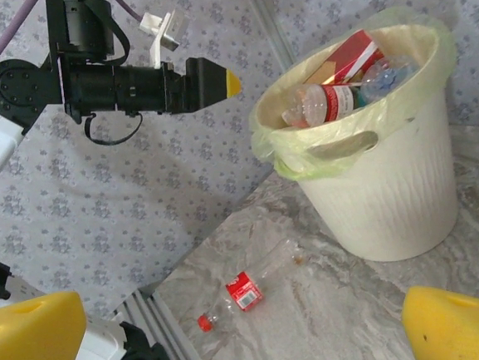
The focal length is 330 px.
How far away along the pointing direction is the bin near (x=388, y=198) from the gripper fingertips? Answer in cm.
Answer: around 31.6 cm
How far left/right must the TCP travel to sit in line with the bin near (x=388, y=198)? Answer in cm.
Answer: right 20.2 cm
